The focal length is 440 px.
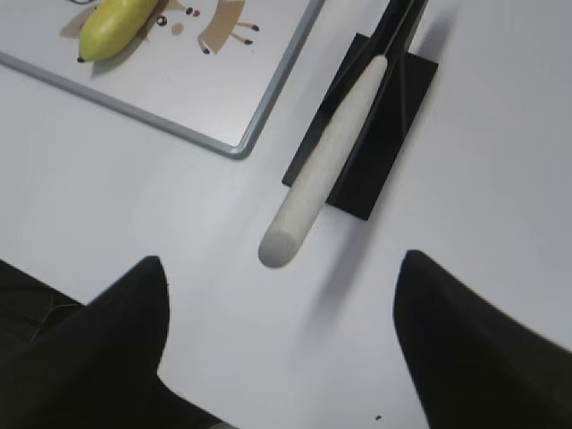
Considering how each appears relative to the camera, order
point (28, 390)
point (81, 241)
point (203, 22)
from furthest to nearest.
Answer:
point (203, 22), point (81, 241), point (28, 390)

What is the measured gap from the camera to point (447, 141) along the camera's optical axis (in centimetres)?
37.6

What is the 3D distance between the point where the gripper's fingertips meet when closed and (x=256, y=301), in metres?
0.24

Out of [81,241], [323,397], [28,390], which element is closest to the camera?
[28,390]

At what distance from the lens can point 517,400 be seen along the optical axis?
0.06 metres

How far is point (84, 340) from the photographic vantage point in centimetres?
7.9

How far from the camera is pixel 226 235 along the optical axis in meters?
0.36

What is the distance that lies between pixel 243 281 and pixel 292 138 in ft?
0.42

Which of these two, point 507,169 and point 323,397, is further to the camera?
point 507,169

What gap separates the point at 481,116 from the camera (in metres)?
0.38

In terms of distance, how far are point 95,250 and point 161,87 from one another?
6.00 inches

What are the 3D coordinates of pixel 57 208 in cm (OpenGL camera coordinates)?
(-19.5, -0.9, -37.5)

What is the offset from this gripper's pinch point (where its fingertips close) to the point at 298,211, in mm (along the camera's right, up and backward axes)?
(6, 19, -92)

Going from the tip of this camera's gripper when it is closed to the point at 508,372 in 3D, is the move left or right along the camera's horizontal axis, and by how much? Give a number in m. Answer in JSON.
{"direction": "right", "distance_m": 0.035}

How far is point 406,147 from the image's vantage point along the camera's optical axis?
37.6cm

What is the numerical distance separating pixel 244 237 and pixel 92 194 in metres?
0.14

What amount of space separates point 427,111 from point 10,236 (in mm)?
371

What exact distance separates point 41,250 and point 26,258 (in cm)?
1.4

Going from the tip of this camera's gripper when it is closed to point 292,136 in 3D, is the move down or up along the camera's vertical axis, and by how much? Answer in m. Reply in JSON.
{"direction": "up", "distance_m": 0.079}

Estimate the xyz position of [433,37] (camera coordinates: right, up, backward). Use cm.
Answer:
(13.1, 14.5, -39.9)

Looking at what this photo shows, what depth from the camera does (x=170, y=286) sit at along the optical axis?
14.01 inches

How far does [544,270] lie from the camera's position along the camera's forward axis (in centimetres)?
34.7

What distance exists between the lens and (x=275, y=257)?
20.8 centimetres

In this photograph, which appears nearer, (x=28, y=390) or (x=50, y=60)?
(x=28, y=390)

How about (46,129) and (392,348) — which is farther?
(46,129)

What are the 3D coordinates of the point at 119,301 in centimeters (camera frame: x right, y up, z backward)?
(-3.5, -2.2, -9.2)

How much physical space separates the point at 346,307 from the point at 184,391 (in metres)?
0.14
